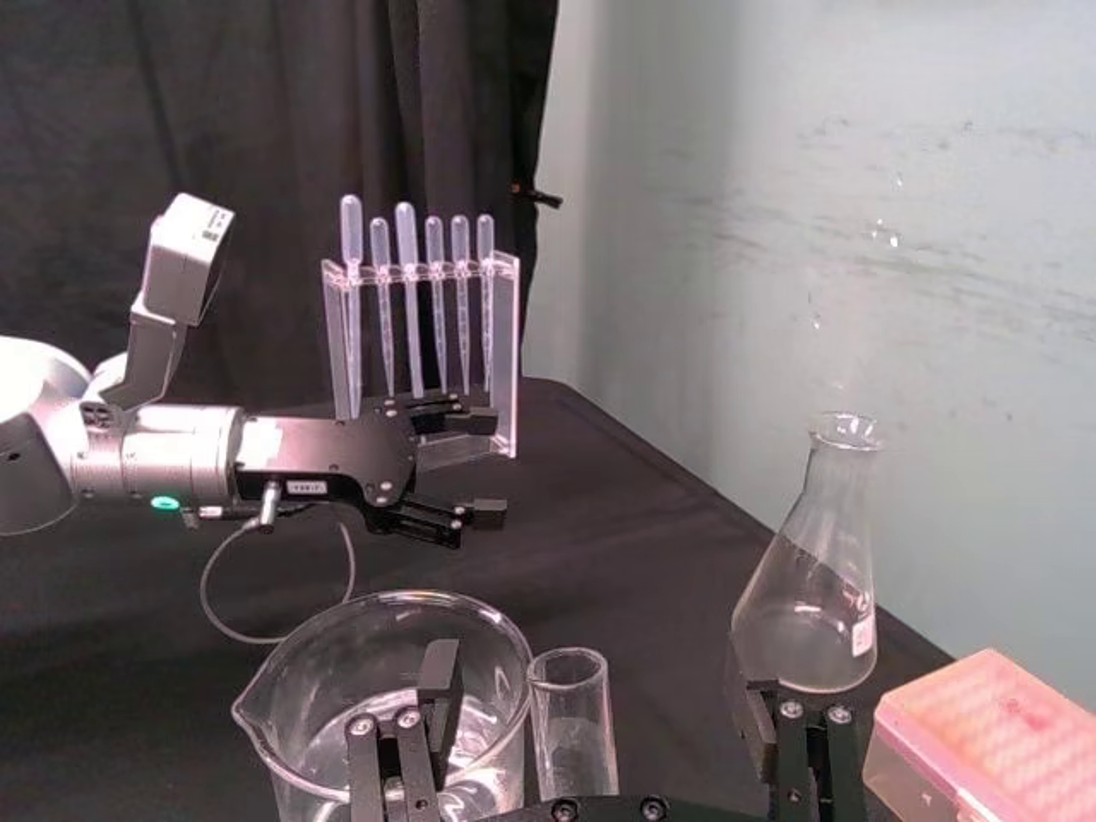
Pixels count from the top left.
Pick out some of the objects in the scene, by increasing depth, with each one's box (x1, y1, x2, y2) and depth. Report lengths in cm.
- glass beaker: [233, 591, 533, 822], 27.5 cm
- pink pipette tip box: [863, 649, 1096, 822], 29.7 cm
- glass beaker: [731, 413, 882, 694], 38.2 cm
- plastic transfer pipette: [341, 195, 363, 418], 51.2 cm
- plastic transfer pipette: [370, 217, 396, 396], 53.5 cm
- plastic transfer pipette: [396, 202, 425, 397], 53.8 cm
- plastic transfer pipette: [425, 216, 449, 392], 55.6 cm
- plastic transfer pipette: [476, 214, 495, 390], 59.0 cm

